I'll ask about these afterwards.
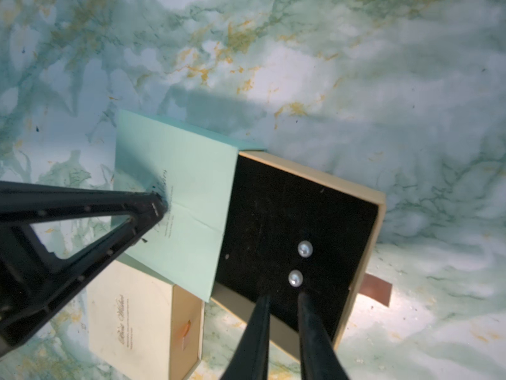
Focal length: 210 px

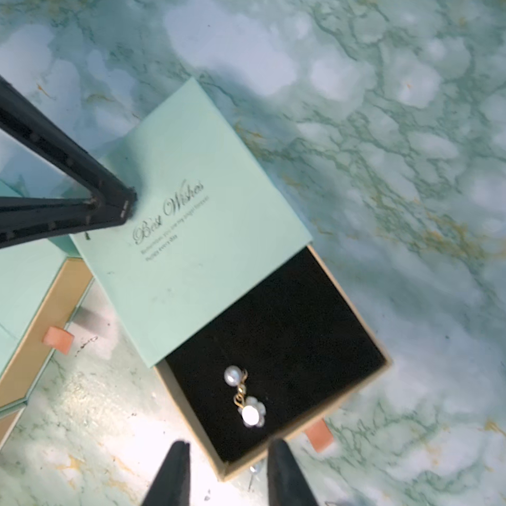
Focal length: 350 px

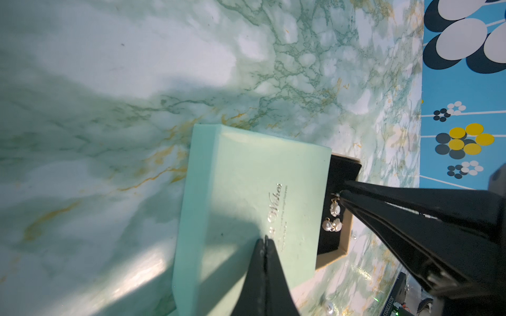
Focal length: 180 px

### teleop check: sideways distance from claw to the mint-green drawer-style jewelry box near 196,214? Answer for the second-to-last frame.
left by 1.1 centimeters

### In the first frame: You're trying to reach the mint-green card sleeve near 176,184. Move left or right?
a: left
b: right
a

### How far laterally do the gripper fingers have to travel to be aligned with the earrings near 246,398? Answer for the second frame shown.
right by 1.1 centimeters

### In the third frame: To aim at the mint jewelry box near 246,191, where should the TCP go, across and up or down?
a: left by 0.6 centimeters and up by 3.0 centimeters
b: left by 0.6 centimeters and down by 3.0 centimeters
a

